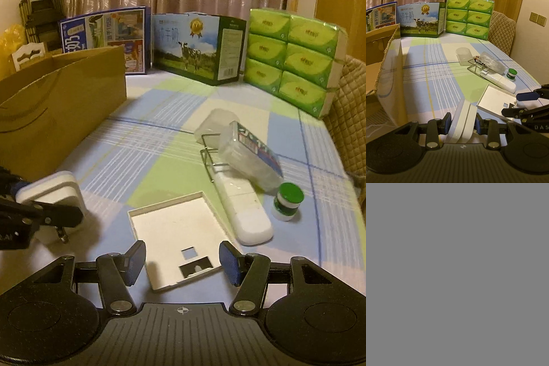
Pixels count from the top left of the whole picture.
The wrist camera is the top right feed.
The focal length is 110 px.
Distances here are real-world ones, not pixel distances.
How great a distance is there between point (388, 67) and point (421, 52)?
304mm

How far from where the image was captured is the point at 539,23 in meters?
0.526

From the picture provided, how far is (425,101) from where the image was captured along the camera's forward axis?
22.0 cm

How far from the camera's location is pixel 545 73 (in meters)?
0.623

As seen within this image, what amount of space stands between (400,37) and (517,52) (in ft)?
3.255

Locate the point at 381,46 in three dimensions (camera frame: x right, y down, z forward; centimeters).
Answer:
(-26.9, -15.5, 27.4)

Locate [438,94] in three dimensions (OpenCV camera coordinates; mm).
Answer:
(-43, 6, 239)

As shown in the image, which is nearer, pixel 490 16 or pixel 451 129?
pixel 451 129

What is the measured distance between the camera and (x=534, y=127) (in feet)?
0.345

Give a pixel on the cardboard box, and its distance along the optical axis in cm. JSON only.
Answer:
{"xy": [392, 78], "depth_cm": 12.7}

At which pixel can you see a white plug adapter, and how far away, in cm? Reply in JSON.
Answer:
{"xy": [462, 122], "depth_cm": 11.5}

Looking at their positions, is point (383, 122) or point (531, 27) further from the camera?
point (531, 27)

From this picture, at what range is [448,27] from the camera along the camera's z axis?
0.561 metres

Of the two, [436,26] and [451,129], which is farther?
[436,26]

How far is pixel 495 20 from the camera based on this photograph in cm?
64.3

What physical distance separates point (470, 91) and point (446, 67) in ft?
0.384

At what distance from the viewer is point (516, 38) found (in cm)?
81.2

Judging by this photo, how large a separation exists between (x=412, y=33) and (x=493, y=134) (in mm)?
614

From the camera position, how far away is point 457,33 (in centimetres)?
57.5
